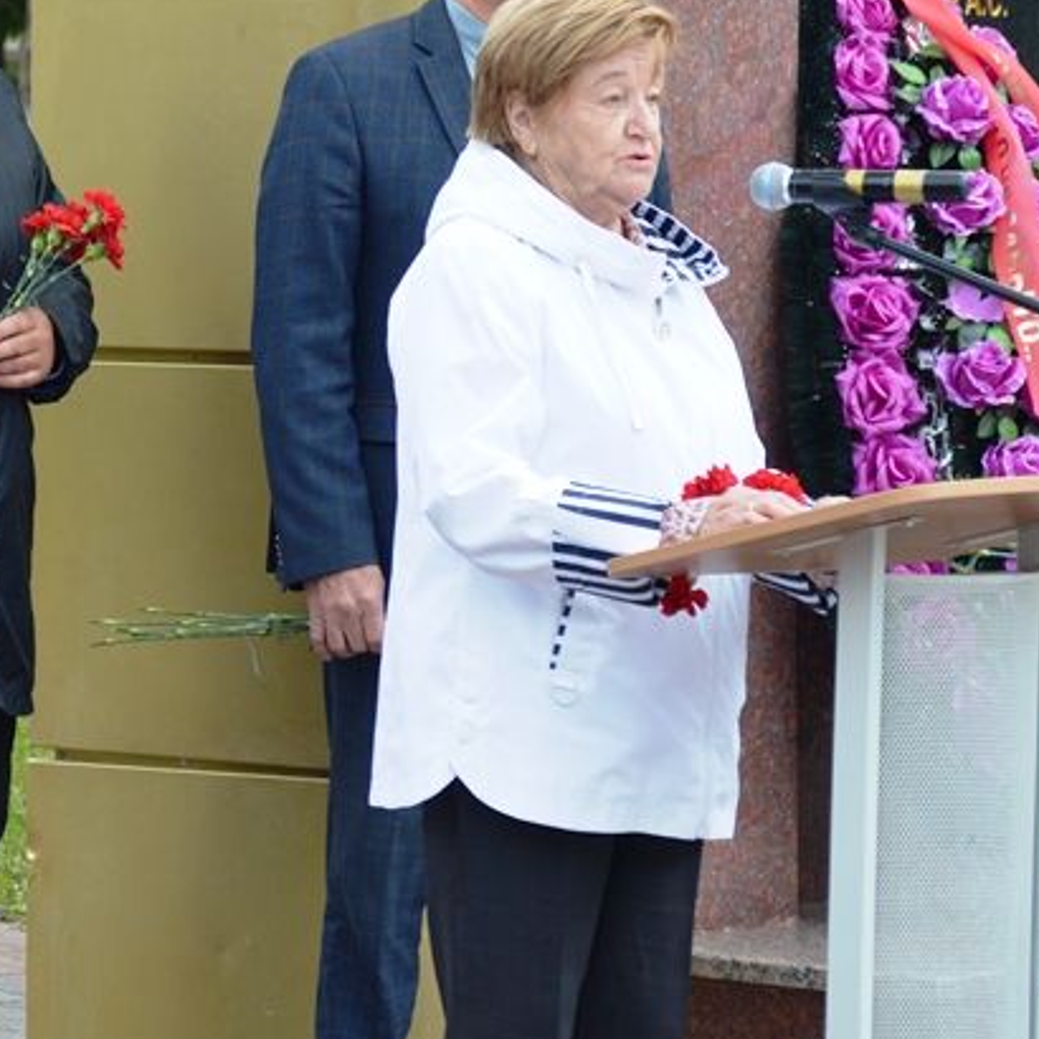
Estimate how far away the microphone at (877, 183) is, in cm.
467.6
